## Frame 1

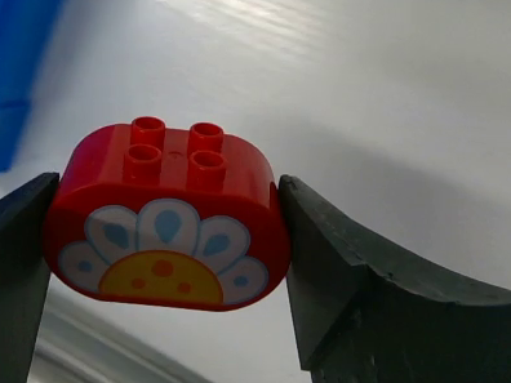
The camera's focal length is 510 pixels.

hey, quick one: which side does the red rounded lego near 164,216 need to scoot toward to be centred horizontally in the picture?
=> right
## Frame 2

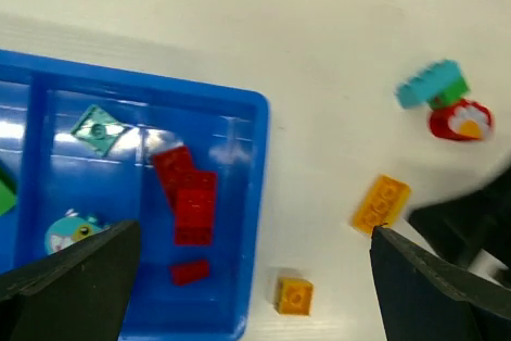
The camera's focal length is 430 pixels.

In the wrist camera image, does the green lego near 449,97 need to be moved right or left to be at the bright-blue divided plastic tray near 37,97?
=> left
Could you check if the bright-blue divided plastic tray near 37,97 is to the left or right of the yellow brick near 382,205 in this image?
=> left
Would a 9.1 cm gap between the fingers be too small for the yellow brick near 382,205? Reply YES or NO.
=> NO
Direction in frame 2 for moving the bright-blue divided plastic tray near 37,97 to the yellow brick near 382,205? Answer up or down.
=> down
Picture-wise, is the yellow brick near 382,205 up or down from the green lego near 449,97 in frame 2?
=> down
